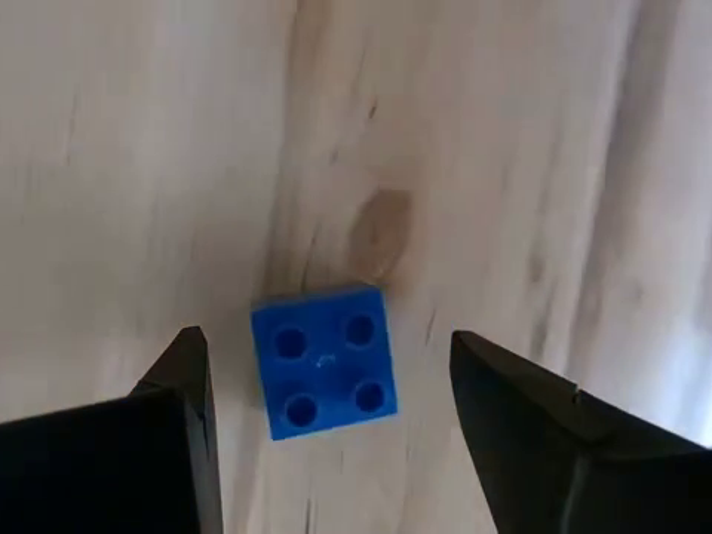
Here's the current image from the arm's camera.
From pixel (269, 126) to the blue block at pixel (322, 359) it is 6.2 centimeters.
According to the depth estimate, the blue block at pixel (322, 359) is 11.2 centimeters from the camera.
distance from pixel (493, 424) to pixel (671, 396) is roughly 11.0 centimeters
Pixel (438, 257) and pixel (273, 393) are 6.1 centimeters apart.
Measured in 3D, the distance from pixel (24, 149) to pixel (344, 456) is 11.6 centimeters.
